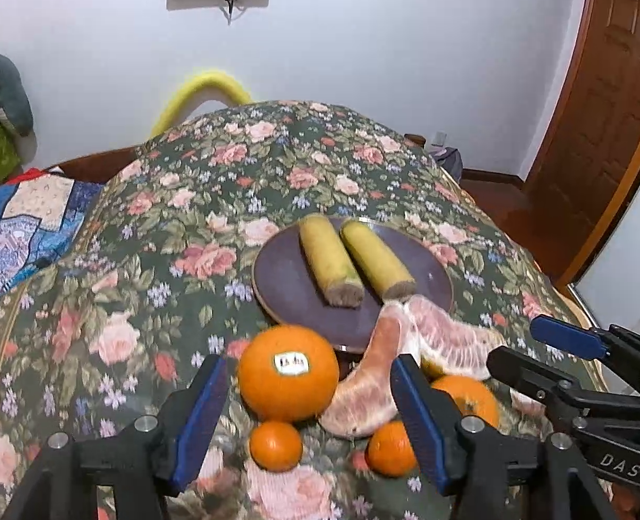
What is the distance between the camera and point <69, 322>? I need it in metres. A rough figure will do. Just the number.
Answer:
0.22
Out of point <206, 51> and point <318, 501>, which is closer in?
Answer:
point <318, 501>
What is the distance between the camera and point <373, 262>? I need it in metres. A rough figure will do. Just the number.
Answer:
0.30
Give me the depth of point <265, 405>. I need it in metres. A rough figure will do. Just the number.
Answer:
0.18
